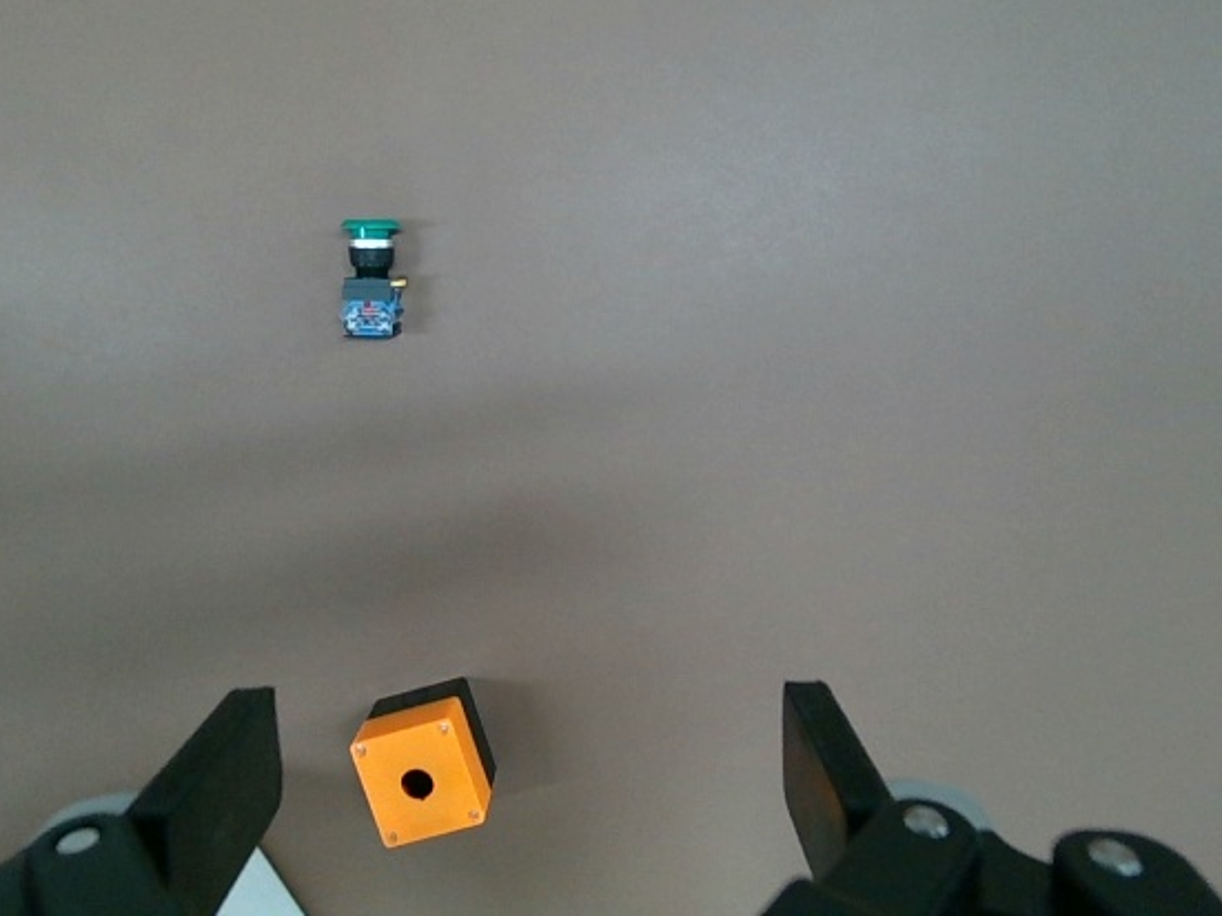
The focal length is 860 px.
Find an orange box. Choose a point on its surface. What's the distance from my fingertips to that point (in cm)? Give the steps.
Where the fingertips would meet: pixel (532, 699), depth: about 16.4 cm
Orange box: pixel (420, 761), depth: about 57.4 cm
Ahead = object depth - fingertip depth = 57.4 - 16.4 = 41.0 cm
Right of the fingertips: about -10.2 cm
Down from the fingertips: about 19.2 cm
Distance = sqrt(ahead^2 + right^2 + down^2) = sqrt(41.0^2 + (-10.2)^2 + 19.2^2) = 46.4 cm
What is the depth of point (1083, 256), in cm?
57.9
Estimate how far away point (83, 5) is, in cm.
57.8
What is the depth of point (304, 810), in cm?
65.0
